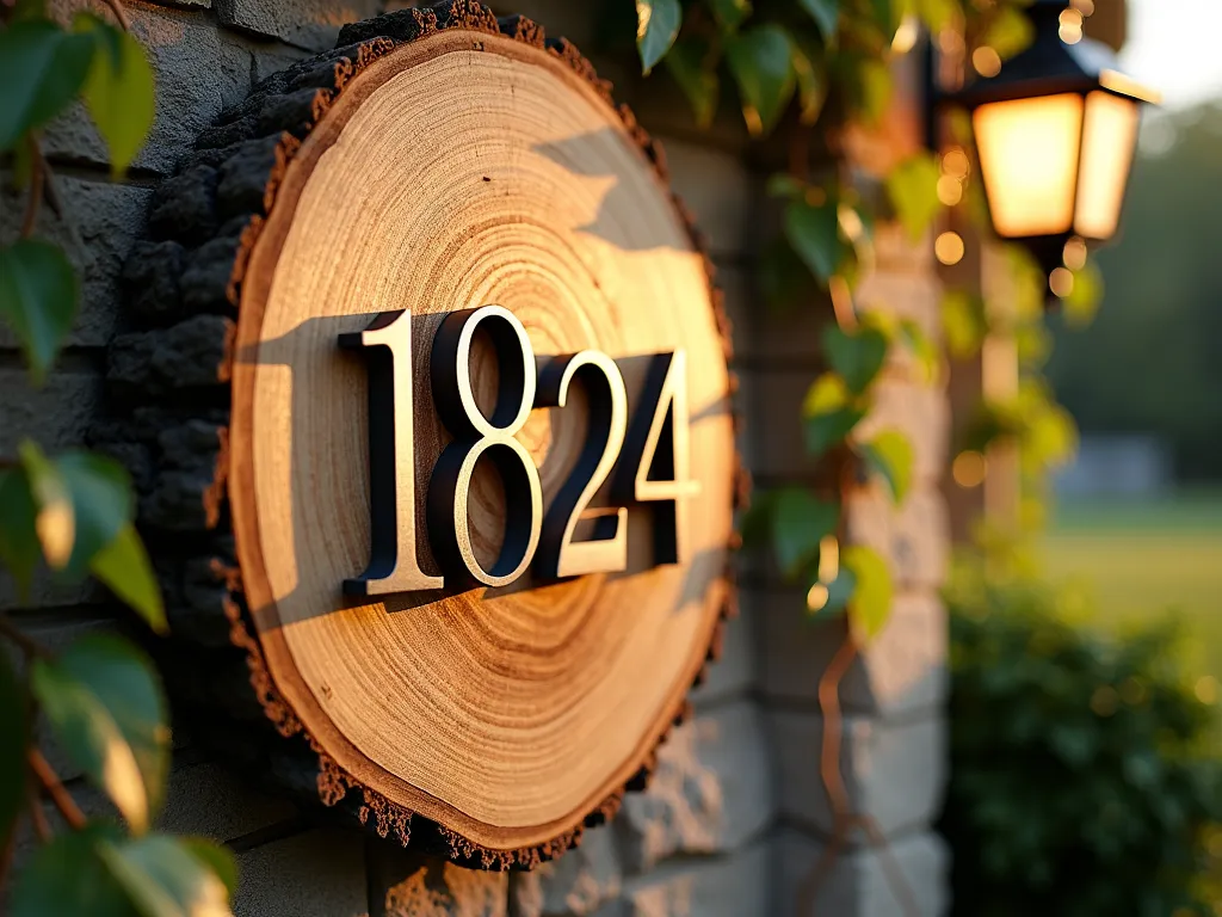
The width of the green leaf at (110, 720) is 4.2 cm.
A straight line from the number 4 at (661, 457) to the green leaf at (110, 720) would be 41.2 cm long.
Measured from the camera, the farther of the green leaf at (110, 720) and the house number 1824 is the house number 1824.
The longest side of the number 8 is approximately 13.4 cm.
